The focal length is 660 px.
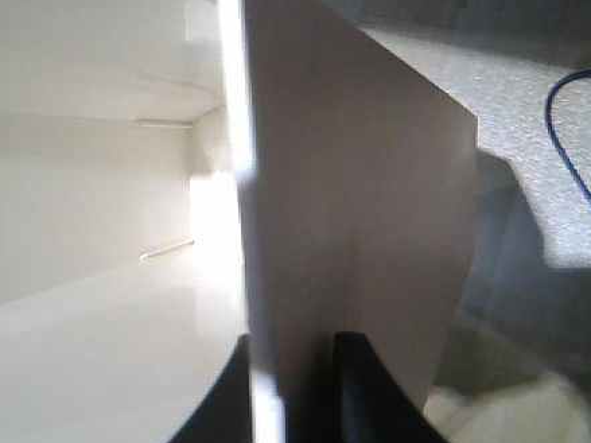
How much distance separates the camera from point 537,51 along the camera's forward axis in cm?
81.3

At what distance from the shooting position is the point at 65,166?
1.532 feet

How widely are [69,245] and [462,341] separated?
0.530 m

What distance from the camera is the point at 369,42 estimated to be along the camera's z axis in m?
0.197

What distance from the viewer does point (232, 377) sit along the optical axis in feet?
0.322

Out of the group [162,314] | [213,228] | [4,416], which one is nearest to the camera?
[4,416]

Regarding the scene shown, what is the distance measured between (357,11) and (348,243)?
0.787m

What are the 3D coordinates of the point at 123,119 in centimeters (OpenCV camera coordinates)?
(-13.1, -7.8, 51.0)

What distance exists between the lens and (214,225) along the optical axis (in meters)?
0.626

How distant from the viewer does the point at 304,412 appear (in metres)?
0.111

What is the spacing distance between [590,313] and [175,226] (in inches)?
20.08

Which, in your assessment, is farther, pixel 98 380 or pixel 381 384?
pixel 98 380

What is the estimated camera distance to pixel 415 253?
24.5 cm

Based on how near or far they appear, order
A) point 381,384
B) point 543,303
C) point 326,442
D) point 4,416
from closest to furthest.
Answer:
point 381,384 < point 326,442 < point 4,416 < point 543,303

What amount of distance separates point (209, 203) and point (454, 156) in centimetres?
31.6

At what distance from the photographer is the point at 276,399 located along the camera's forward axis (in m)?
0.097

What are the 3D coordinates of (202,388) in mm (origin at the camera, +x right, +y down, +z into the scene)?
(-52, 93, 375)

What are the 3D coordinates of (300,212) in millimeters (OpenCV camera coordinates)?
(1, -2, 129)

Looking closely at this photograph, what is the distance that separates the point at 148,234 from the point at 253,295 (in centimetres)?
45.2

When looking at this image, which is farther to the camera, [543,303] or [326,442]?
[543,303]

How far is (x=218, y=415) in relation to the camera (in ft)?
0.288

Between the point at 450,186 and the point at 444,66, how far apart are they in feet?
1.839

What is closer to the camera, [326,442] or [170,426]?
[326,442]
